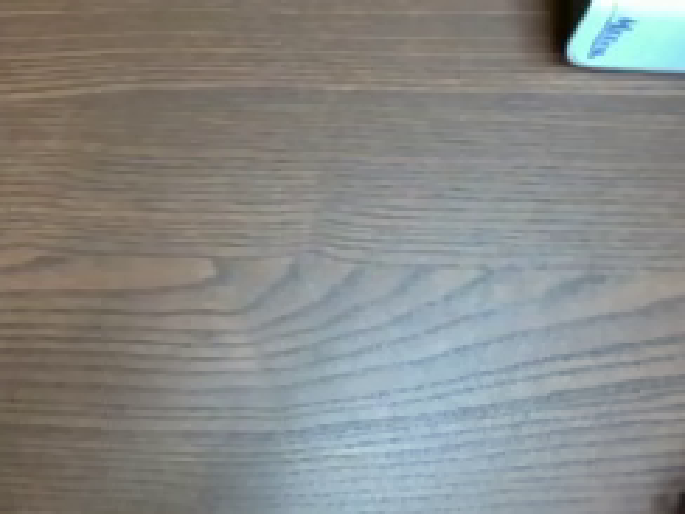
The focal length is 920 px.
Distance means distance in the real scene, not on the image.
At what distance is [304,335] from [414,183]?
9.3 centimetres

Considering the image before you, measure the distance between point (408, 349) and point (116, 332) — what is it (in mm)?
138

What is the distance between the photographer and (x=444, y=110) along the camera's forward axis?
471 mm

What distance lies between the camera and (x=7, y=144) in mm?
434

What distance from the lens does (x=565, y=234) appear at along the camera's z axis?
0.464m

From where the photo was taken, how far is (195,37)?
0.461 meters

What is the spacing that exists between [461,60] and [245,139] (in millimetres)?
116

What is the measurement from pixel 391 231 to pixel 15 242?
0.182 meters

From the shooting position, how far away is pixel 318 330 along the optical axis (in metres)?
0.435

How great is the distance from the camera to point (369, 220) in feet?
1.482

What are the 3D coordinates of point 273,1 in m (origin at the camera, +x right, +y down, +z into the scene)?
(-0.037, -0.129, 0.472)

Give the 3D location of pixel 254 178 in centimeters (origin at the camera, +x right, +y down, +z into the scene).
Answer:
(-4.5, -3.8, 44.9)

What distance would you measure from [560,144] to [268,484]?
0.220m

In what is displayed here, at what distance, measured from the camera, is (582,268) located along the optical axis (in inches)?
18.16

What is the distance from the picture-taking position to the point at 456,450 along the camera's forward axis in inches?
16.98

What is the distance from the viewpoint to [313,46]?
46.9cm

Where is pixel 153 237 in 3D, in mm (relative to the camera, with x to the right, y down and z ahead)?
(-92, -9, 434)

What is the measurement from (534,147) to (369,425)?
0.161 meters
